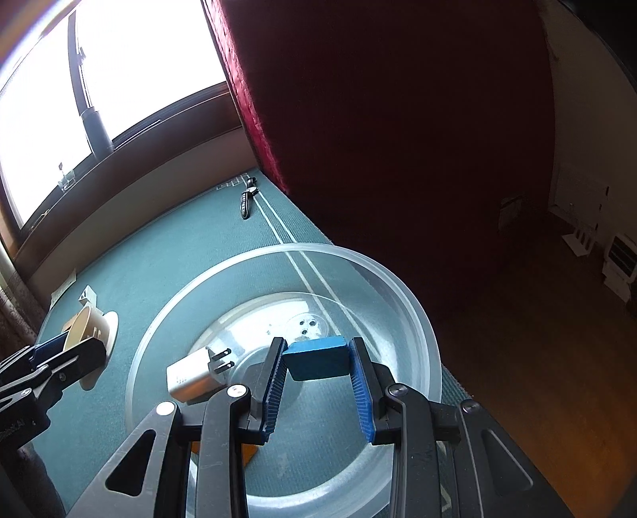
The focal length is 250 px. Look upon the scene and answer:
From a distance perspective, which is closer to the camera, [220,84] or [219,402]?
[219,402]

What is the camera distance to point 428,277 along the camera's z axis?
0.722 m

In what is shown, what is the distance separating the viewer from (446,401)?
0.122 metres

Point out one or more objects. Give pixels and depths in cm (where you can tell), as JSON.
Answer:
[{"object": "clear plastic bowl", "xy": [398, 287]}, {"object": "blue rectangular block", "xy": [317, 359], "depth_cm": 11.2}, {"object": "white plug adapter", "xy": [195, 373], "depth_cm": 15.0}]

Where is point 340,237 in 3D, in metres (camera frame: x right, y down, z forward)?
(0.044, -0.090, 0.520)

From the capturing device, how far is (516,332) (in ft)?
2.411

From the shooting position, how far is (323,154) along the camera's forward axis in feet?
1.351

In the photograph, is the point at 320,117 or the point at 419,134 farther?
the point at 419,134

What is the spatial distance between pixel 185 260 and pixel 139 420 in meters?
0.245

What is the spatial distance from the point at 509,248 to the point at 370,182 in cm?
93.5

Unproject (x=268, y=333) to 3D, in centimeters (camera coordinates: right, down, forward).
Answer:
(-4.2, 4.4, 19.3)

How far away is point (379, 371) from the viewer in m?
0.093

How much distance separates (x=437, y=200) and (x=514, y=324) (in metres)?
0.654

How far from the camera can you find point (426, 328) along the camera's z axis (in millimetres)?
128

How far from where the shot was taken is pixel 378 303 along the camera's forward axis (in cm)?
18.8

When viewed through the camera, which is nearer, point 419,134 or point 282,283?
point 282,283

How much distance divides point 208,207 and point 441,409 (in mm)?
512

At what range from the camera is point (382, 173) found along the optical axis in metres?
0.475
